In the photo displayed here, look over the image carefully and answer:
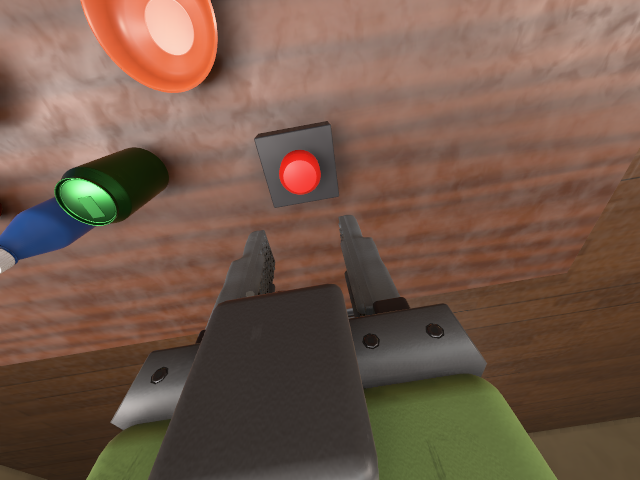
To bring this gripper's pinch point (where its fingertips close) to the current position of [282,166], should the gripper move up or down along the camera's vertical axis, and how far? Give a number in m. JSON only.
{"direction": "up", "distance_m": 0.093}

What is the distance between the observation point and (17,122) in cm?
30.0

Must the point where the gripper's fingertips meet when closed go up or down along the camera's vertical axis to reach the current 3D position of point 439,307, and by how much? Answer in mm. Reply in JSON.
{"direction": "down", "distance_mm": 20}

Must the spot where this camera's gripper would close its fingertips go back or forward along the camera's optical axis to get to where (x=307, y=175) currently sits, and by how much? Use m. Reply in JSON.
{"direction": "forward", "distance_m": 0.138}

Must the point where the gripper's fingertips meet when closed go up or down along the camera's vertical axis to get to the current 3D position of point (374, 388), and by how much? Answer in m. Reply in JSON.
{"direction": "down", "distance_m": 0.036}

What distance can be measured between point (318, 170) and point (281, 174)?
0.156 feet

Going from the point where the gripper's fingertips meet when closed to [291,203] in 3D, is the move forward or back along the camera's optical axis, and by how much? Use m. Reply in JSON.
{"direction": "forward", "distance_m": 0.192}

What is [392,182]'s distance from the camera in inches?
15.06

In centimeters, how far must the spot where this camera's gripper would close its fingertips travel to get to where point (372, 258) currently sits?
6.0

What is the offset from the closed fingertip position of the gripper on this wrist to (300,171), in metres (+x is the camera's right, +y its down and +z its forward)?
(-0.014, -0.086, 0.134)

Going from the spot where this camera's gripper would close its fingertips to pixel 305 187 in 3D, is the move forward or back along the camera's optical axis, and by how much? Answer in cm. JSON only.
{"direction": "forward", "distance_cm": 14.7}

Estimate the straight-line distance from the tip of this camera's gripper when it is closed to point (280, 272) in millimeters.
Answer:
326

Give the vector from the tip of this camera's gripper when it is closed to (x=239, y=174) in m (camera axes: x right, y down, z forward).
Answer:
(-0.113, -0.100, 0.199)

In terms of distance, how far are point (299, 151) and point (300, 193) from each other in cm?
5.3

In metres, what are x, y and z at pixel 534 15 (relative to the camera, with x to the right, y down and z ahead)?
(0.257, -0.268, 0.280)

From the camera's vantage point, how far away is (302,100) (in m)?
0.31

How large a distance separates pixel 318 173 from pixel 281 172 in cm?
4.7

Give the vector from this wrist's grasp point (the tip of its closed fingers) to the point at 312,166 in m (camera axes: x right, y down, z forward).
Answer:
(0.001, -0.092, 0.134)

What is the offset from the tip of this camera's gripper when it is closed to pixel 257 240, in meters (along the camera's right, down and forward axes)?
(-0.028, 0.000, -0.018)

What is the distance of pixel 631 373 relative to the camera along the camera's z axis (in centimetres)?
262.5
